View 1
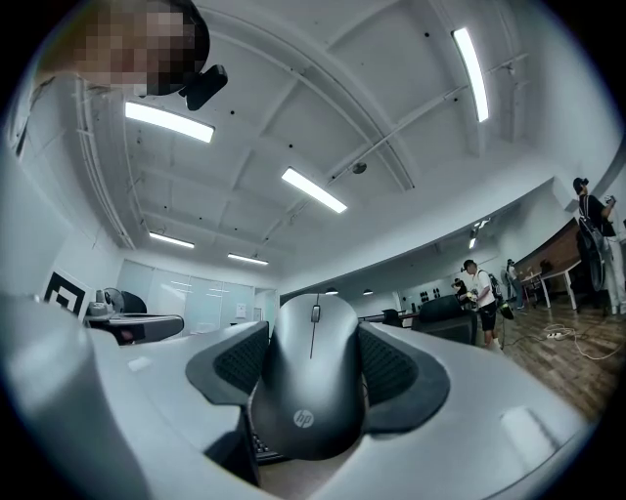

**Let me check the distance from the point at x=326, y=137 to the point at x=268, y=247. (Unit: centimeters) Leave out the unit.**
390

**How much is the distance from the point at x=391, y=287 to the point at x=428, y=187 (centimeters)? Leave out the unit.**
398

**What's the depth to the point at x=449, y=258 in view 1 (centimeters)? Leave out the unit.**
416

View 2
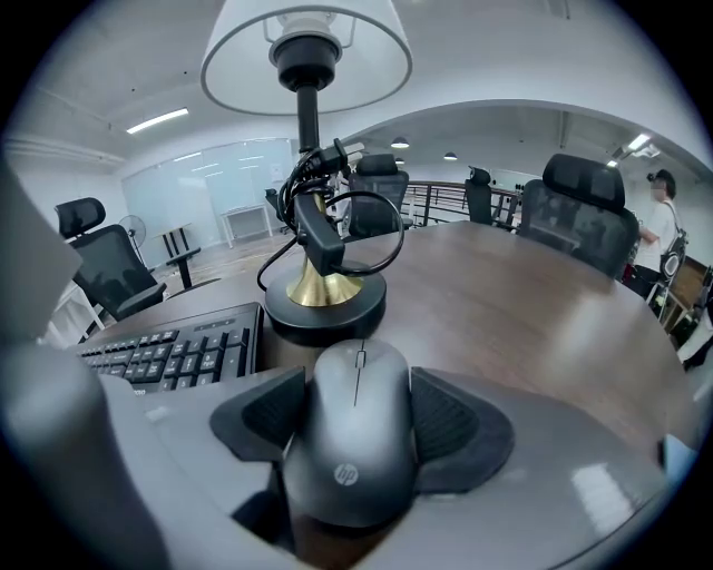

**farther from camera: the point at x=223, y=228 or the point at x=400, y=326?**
point at x=223, y=228

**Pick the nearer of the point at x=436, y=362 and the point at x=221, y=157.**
point at x=436, y=362

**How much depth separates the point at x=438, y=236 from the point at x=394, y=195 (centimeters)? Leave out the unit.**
87

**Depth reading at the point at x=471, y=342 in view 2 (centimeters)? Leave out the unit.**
14

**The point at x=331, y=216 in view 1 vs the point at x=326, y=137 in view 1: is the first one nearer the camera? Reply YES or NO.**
NO.

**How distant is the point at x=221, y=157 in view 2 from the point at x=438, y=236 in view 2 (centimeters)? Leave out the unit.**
524

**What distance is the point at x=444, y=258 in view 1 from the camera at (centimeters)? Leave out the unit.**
430

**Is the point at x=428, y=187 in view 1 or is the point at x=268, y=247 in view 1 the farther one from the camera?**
point at x=268, y=247 in view 1

